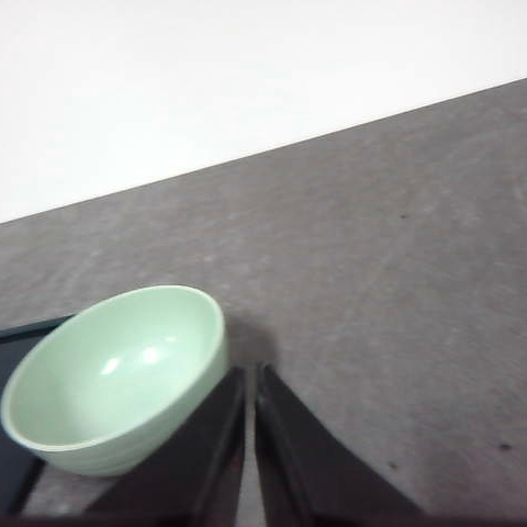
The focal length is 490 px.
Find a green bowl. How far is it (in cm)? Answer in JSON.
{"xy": [109, 384], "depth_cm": 36.0}
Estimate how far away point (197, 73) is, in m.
0.672
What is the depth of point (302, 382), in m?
0.313
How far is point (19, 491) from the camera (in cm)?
29.9
